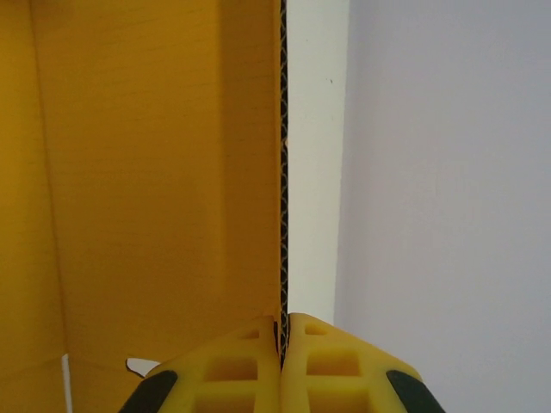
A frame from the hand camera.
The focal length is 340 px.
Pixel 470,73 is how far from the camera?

39 cm

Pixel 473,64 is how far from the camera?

39 cm

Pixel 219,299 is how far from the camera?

14 cm

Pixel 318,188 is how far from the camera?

40 cm

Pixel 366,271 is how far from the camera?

46 cm

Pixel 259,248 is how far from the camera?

13 cm

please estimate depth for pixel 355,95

46 cm

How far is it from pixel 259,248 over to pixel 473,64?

39 cm

